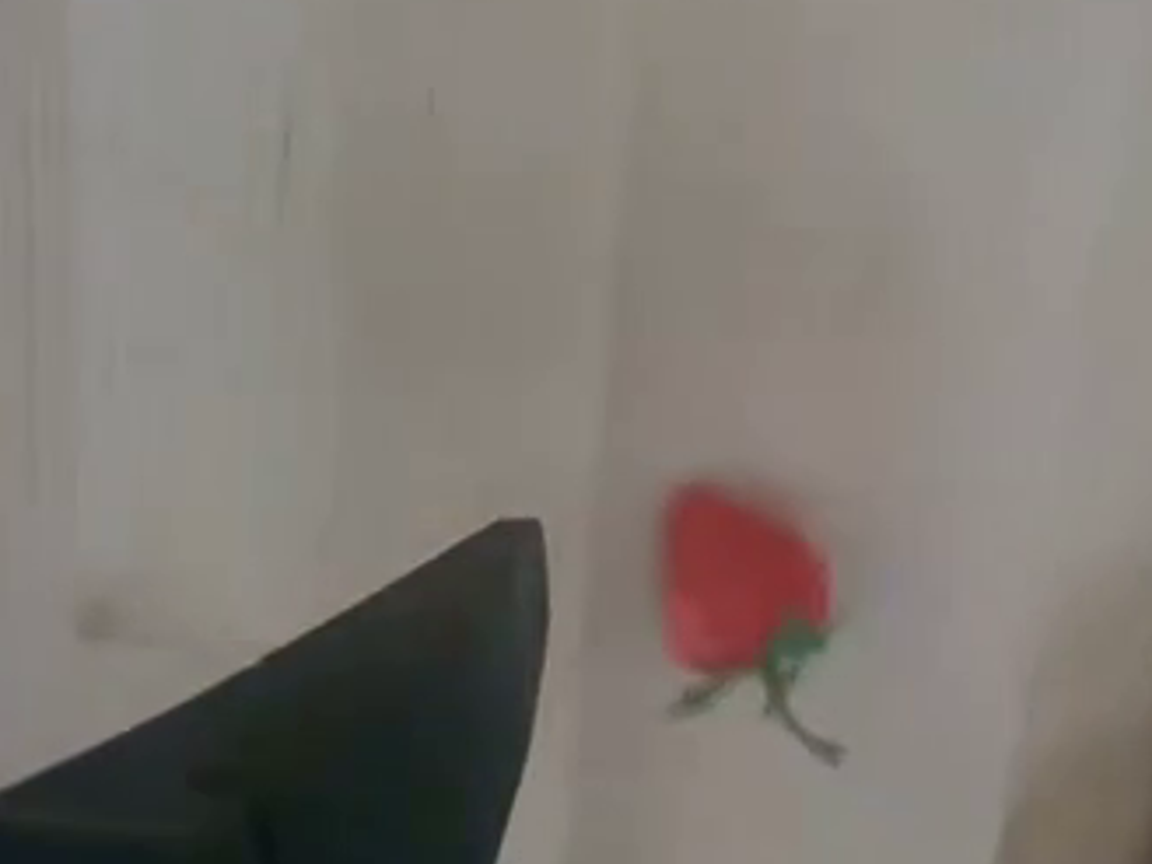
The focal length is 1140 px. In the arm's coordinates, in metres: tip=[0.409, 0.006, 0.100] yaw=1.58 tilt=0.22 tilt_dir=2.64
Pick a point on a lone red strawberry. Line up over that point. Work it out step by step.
Lone red strawberry: pixel (737, 582)
Going straight down, the gripper lands at: (732, 410)
Gap right in the picture ≈ -0.001 m
Gap up in the picture ≈ -0.026 m
Picture right, in the arm's axes = (cos(yaw), sin(yaw)) = (cos(1.58), sin(1.58)) = (-0.009, 1.000)
Picture up, in the arm's axes = (-sin(yaw), cos(yaw)) = (-1.000, -0.009)
Move = gap right × picture right + gap up × picture up = -0.001 × (-0.009, 1.000) + (-0.026) × (-1.000, -0.009) = (0.026, -0.001) m
Goal = tip + move = (0.409, 0.006) + (0.026, -0.001) = (0.435, 0.005) m
Length of the move = √(0.026² + (-0.001)²) = 0.026 m
Lined up before the move (within 0.02 m)? 0.026 ≥ 0.02, so no
